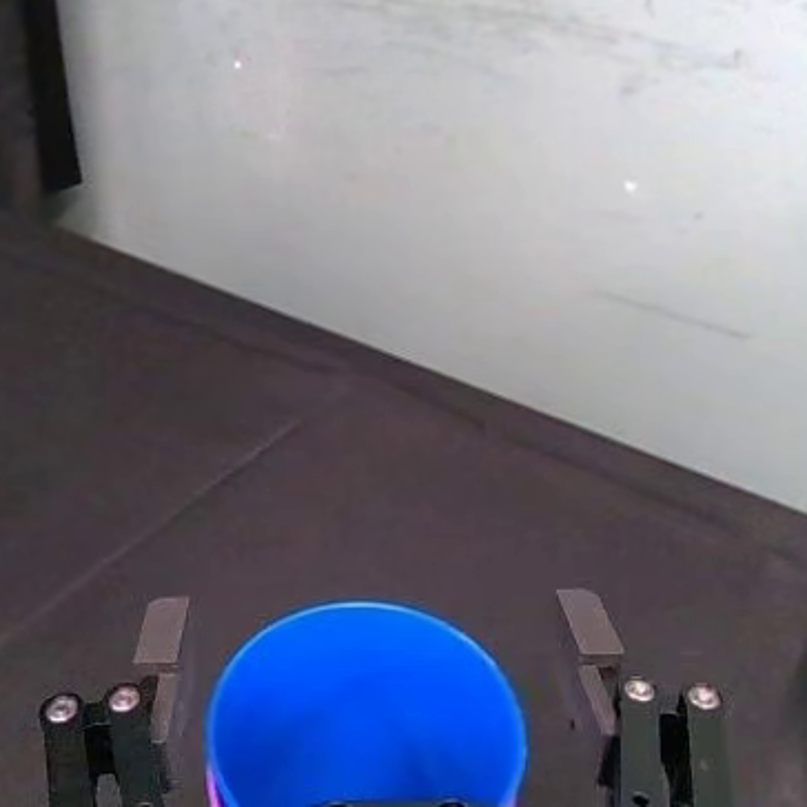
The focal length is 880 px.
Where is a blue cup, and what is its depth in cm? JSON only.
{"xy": [355, 701], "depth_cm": 21.0}
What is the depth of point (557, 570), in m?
0.361
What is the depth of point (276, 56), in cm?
80.6
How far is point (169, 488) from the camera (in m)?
0.401
